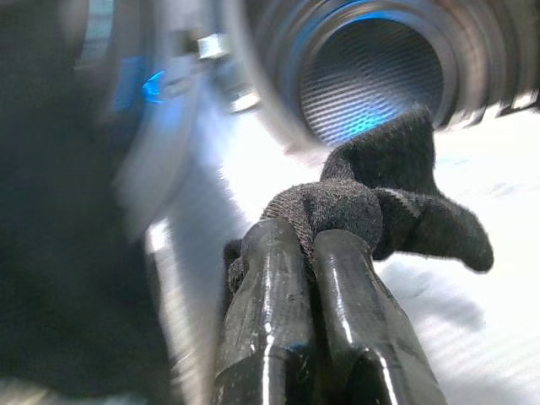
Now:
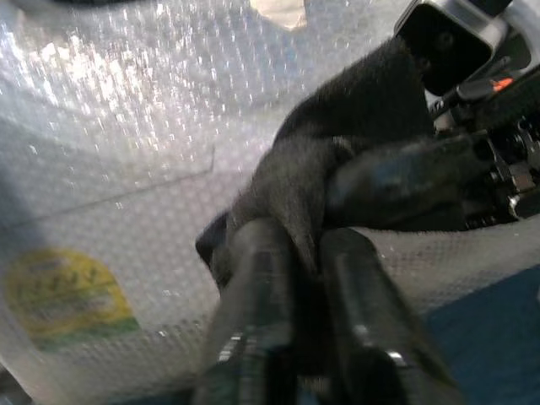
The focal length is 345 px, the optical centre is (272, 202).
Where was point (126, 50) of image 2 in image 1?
hidden
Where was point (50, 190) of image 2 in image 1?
hidden
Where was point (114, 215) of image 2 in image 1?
hidden
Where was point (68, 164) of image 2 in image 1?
hidden
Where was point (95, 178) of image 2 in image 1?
hidden
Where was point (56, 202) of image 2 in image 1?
hidden
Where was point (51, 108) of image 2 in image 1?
hidden
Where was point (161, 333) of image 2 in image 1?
out of view
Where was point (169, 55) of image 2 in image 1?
hidden
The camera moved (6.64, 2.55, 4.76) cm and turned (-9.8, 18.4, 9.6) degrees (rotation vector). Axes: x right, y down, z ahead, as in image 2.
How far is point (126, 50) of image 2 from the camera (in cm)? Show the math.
Match in image 1: hidden, so can't triangulate
Depth by eye ≈ 20.9 cm
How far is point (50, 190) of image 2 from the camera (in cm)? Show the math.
Match in image 1: hidden, so can't triangulate
Depth by eye ≈ 21.7 cm
